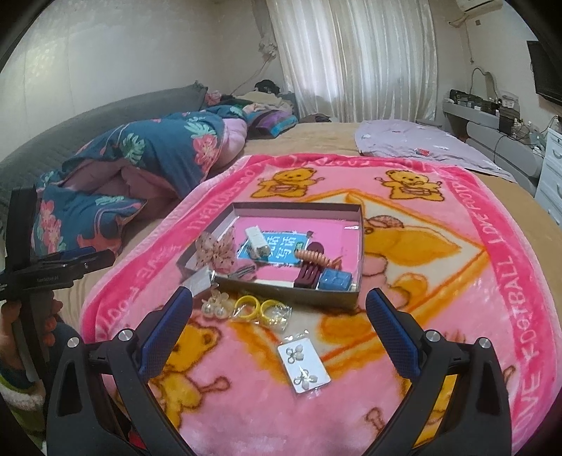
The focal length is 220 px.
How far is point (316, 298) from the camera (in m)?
0.273
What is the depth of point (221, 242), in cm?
39.6
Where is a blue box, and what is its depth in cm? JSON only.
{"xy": [332, 281], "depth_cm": 28.5}
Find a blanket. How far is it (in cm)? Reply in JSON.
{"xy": [449, 257], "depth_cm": 29.6}
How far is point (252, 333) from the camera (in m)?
0.261
